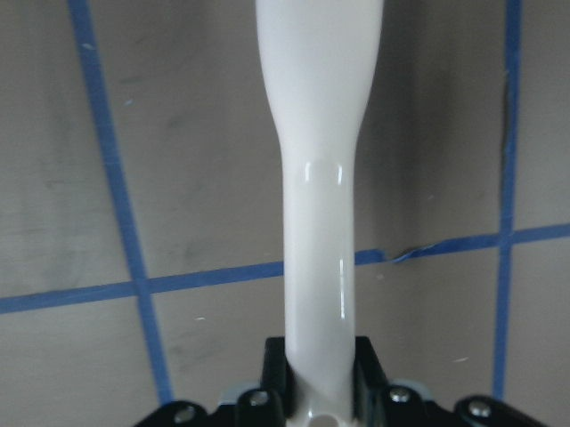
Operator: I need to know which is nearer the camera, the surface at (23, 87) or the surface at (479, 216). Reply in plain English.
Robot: It's the surface at (23, 87).
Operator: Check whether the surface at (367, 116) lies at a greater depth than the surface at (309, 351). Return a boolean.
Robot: true
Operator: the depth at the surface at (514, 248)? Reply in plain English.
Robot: Looks like 27.7 centimeters.
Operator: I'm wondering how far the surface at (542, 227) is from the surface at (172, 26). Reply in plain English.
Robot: Somewhere around 26.1 centimeters.
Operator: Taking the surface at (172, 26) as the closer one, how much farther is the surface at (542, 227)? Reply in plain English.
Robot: Roughly 5.9 centimeters farther from the camera.
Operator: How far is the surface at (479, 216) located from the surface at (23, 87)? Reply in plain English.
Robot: Somewhere around 27.6 centimeters.
